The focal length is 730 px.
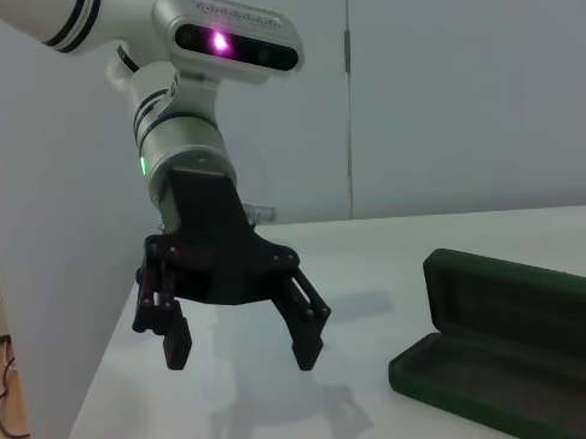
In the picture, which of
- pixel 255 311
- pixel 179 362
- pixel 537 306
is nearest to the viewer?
pixel 179 362

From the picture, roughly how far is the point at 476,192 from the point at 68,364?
51.3 centimetres

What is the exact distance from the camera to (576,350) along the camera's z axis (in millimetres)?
457

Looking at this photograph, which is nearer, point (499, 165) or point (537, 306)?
point (537, 306)

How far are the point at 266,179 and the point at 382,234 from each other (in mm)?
147

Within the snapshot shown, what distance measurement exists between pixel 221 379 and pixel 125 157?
36.5 centimetres

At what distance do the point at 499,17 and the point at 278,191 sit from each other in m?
0.296

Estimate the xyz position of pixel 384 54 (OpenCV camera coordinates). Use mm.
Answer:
(96, -172, 762)

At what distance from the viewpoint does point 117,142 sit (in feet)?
2.563

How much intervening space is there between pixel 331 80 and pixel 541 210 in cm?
27.6

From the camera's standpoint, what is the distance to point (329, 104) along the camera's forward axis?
0.777 m

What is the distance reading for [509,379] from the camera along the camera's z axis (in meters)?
0.462

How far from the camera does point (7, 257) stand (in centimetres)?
82.4

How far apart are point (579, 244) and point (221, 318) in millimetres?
363

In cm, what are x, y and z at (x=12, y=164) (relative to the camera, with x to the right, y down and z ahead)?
(-29.7, -5.8, 78.6)

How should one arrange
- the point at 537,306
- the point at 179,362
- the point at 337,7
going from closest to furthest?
the point at 179,362 → the point at 537,306 → the point at 337,7

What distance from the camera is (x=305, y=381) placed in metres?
0.487

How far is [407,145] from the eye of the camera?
2.622 ft

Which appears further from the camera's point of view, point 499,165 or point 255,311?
point 499,165

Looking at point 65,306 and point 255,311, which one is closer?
point 255,311

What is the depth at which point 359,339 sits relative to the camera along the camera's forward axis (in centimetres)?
53.8

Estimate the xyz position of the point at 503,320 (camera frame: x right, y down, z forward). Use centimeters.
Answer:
(13.9, 6.7, 48.5)

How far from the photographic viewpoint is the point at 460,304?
50.3 cm
